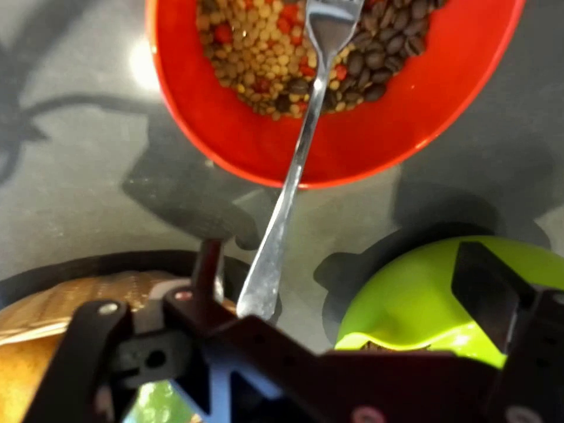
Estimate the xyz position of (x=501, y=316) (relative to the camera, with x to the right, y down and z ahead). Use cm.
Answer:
(6.7, 3.2, 13.5)

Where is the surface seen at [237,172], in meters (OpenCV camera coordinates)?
(-0.020, -0.018, 0.194)

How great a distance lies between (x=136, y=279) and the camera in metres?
0.262

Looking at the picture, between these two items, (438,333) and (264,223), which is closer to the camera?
(438,333)

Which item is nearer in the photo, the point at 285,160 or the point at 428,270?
the point at 285,160

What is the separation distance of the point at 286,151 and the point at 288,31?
5.5cm

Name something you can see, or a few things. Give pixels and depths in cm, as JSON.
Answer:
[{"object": "silver metal fork", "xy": [297, 158], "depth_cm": 19.6}]

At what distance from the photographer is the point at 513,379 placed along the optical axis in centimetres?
8.0

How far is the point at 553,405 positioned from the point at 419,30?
171mm

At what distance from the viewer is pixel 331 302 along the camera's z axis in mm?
356

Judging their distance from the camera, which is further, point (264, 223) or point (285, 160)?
point (264, 223)

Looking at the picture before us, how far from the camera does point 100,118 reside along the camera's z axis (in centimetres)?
20.8

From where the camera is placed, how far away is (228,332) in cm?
9.2

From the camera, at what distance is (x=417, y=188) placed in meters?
0.289

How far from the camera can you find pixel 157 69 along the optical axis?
6.04 inches

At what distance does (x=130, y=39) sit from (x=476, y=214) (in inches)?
10.08

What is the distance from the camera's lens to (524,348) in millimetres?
92

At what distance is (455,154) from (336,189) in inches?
3.02
